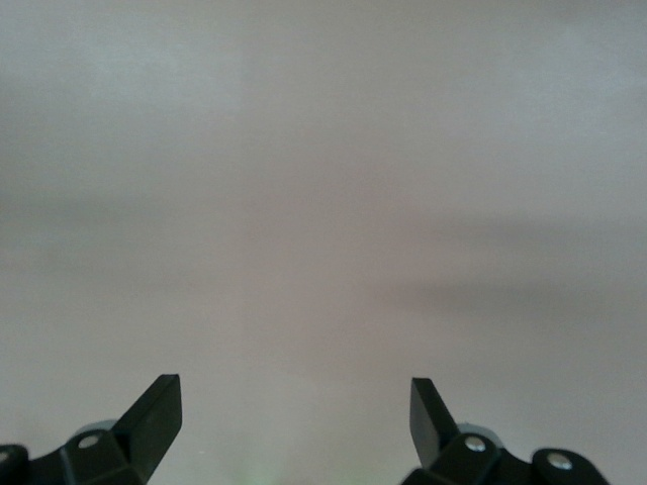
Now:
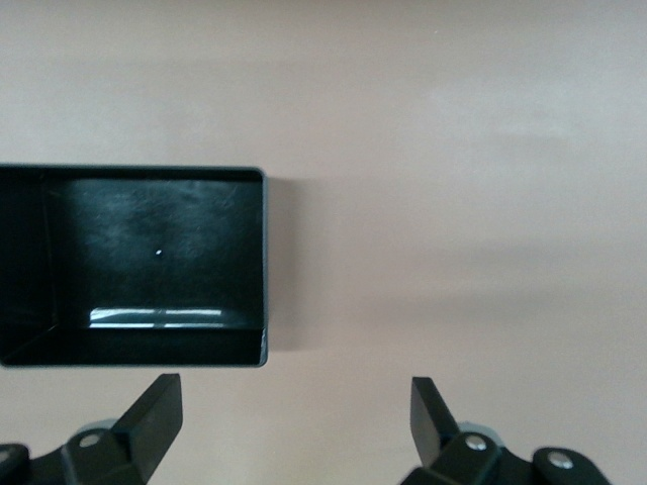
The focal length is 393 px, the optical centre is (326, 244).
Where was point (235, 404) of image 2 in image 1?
[292, 365]
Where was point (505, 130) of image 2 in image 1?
out of view
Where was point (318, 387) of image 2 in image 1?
[384, 357]
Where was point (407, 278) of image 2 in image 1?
[502, 249]
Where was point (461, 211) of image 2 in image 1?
[579, 176]
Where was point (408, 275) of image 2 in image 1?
[503, 245]
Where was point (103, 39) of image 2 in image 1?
out of view
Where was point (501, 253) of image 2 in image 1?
[619, 230]
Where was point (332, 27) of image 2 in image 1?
out of view
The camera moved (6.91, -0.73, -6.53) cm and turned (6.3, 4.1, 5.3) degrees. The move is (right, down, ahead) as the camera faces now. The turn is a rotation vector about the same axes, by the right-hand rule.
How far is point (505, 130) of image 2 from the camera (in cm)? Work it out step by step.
Same point in image 1: out of view, so can't triangulate
Depth by eye ≈ 54.3 cm
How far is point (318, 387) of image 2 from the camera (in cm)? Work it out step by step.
Same point in image 1: (384, 357)
Lens distortion: small
With the camera's turn undone = (384, 357) rotated by (-6.3, -4.1, -5.3) degrees = (370, 399)
Shift in x = 370 − 318 = 52 px
Pixels from centre = 370 − 326 = 44 px
Depth = (focal length × move right − pixels from centre × move ahead) / shift = (393 × 6.91 − 44 × (-6.53)) / 52 = (2715.63 − (-287.32)) / 52 = 3002.95 / 52 = 57.7 cm
